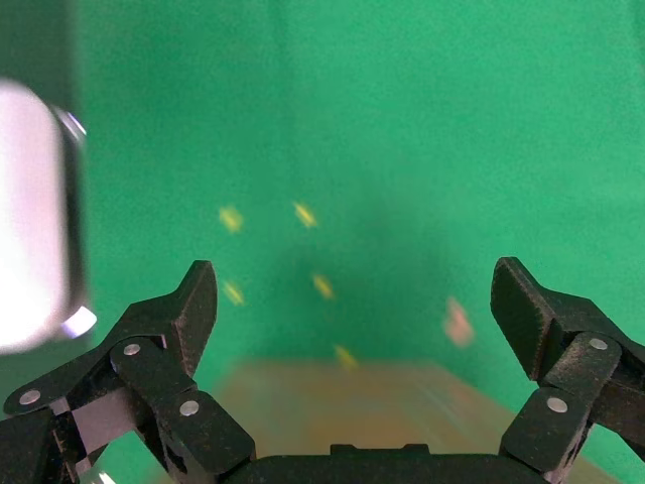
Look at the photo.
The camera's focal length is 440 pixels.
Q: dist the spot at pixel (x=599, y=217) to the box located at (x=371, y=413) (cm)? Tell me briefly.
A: Approximately 25.1 cm.
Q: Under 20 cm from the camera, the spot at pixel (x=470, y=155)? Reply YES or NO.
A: NO
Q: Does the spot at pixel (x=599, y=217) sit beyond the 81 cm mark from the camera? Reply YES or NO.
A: NO
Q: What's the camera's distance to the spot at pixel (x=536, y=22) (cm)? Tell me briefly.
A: Close to 37.6 cm.
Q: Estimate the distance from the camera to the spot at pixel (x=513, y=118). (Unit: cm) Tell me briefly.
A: I'd estimate 37.0 cm.
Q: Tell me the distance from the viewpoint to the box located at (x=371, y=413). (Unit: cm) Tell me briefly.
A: Around 34.2 cm.
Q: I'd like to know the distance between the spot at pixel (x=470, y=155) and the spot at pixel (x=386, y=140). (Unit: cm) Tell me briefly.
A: About 7.2 cm, straight-line.
